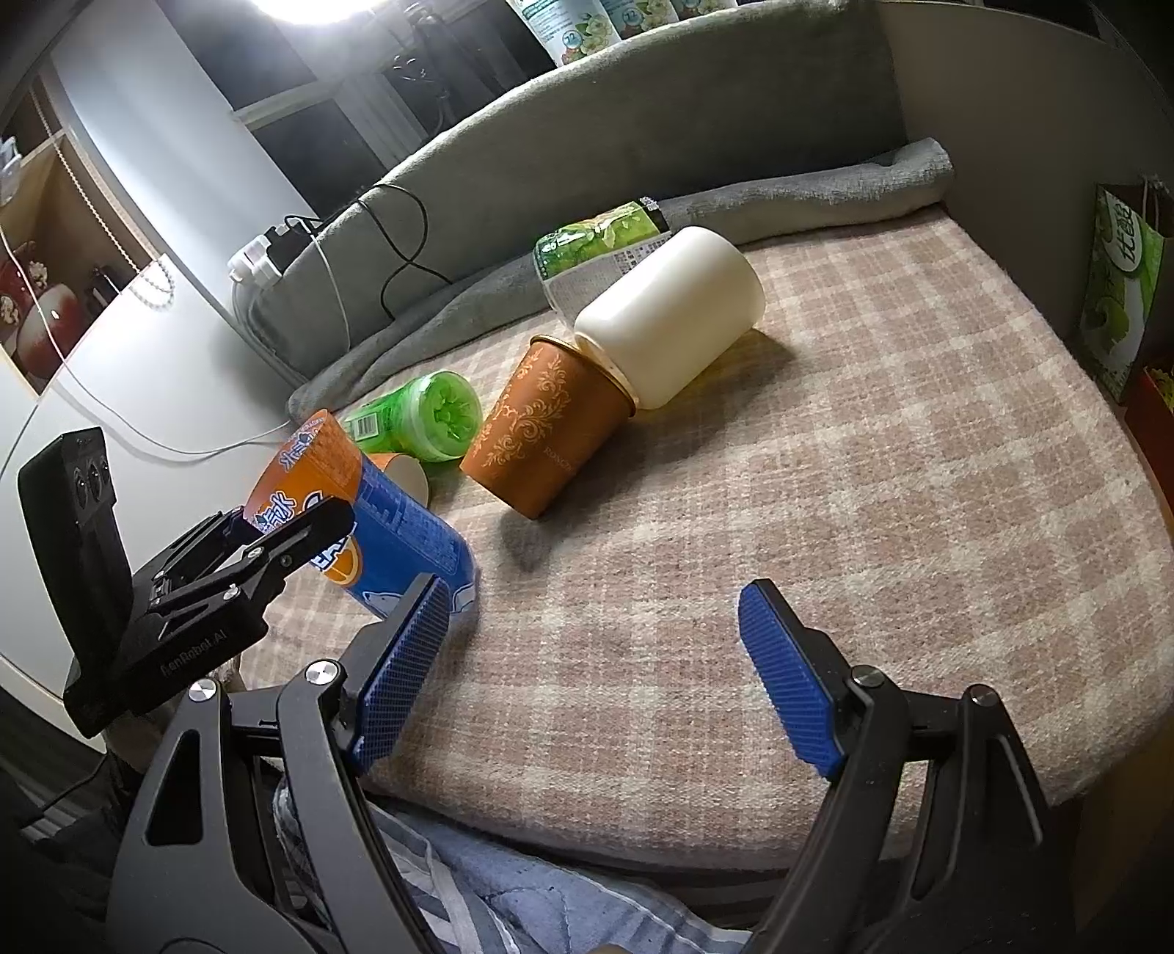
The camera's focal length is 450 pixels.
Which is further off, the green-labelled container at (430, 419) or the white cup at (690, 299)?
The green-labelled container
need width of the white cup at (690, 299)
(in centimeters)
6.6 centimeters
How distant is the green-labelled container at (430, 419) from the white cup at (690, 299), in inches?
7.3 inches
